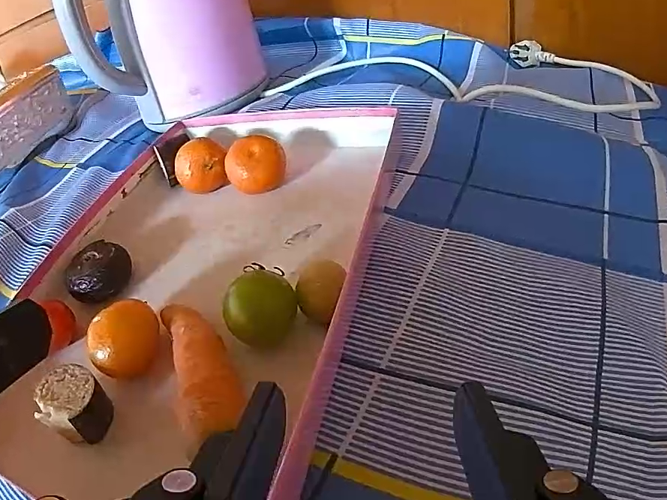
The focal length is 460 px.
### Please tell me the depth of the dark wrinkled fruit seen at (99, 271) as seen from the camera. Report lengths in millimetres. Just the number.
227

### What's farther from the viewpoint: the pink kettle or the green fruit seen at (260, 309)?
pink kettle

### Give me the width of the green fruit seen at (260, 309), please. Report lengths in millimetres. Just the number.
33

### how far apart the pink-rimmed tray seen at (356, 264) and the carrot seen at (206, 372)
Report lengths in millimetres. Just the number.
81

